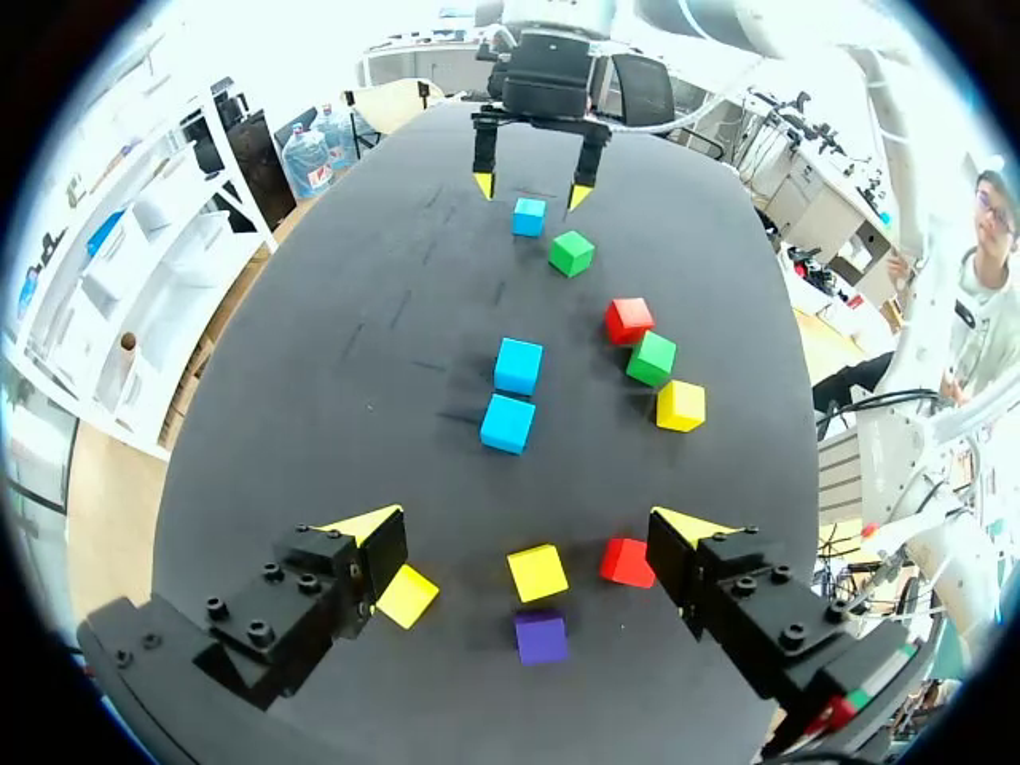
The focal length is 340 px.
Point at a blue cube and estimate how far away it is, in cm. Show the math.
Pixel: (507, 415)
Edges: (499, 448), (514, 399)
Size in pixels = √((514 − 499)² + (448 − 399)²) = 51 px
Actual size ≈ 3.5 cm
Depth = focal length × actual size ÷ size in pixels = 340 × 3.5 ÷ 51 = 23.3 cm
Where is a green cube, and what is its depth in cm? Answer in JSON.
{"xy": [654, 357], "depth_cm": 25.3}
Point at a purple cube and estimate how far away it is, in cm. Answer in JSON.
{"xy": [539, 628], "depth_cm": 16.9}
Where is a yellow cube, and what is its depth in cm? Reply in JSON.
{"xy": [536, 569], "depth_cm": 18.6}
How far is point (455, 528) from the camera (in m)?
0.219
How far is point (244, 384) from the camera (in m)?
0.241
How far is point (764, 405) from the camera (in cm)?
28.2
